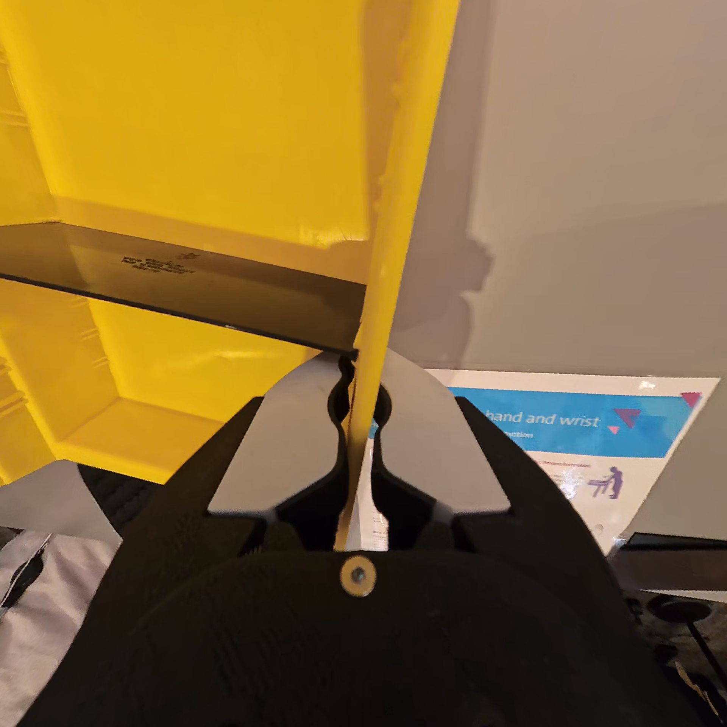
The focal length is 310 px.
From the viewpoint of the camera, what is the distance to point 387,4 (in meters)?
0.110

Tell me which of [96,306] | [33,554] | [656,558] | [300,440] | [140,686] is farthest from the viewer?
[33,554]

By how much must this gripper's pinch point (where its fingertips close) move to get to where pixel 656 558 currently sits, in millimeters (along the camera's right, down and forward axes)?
(289, 198, 154)

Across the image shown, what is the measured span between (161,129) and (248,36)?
58 mm

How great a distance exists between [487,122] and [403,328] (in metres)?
0.103

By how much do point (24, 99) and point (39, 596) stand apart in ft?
1.672

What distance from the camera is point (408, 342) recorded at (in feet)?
0.625

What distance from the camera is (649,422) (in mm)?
197

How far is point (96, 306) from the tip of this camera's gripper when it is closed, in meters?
0.179

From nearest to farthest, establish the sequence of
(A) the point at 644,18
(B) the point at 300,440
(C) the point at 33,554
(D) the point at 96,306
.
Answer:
(B) the point at 300,440, (A) the point at 644,18, (D) the point at 96,306, (C) the point at 33,554

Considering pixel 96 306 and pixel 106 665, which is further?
pixel 96 306

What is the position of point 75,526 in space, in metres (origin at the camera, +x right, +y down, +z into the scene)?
(-0.353, 0.199, 0.373)

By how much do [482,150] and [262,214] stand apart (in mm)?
108

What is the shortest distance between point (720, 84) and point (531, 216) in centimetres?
7.4

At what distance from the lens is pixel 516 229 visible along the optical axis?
152 millimetres

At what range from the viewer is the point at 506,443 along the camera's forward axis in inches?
3.17

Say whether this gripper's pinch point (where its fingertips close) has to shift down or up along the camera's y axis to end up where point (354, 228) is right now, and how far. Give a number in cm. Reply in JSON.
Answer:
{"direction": "up", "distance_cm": 6.0}

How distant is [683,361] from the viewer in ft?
0.572

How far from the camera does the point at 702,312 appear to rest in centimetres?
16.0

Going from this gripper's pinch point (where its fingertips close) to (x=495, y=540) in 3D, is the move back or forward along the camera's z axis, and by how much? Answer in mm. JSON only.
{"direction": "back", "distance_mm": 87}

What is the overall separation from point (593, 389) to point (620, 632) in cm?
17.8

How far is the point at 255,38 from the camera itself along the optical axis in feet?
0.398

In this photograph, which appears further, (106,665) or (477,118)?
(477,118)

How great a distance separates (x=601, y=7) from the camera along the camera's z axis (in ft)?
0.367

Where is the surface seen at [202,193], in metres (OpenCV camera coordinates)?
(-0.082, -0.086, 0.155)

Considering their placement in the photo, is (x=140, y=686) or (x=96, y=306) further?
(x=96, y=306)

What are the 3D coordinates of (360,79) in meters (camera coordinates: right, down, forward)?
(-0.001, -0.114, 0.122)
